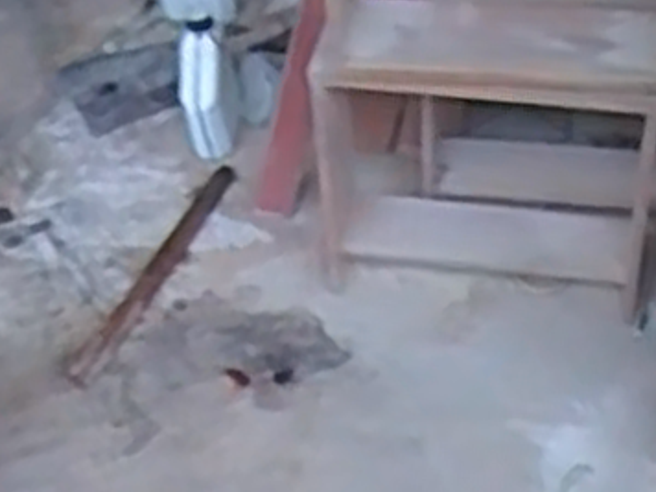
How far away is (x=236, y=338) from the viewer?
1.75 metres

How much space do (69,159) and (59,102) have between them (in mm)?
112

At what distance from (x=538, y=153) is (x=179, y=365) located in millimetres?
570

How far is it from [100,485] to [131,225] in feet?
1.36

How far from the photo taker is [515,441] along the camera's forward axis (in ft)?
5.29

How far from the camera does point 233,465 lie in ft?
5.34

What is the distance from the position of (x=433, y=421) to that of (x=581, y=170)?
0.42 metres

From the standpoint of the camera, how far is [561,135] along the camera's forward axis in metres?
1.87

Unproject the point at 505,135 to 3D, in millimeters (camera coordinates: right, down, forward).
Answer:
(257, -160, 1919)

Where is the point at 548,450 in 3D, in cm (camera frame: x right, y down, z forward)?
(26.5, 24.7, 159.6)

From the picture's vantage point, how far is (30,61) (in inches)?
83.20

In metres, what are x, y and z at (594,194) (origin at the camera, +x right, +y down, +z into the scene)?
(0.361, -0.070, 1.793)

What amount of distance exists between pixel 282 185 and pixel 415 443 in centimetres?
44.0

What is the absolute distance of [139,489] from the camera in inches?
63.07

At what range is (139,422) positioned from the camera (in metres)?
1.67

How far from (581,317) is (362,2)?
0.50m

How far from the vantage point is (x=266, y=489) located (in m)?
1.60

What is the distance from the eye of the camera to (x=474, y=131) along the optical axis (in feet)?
6.37
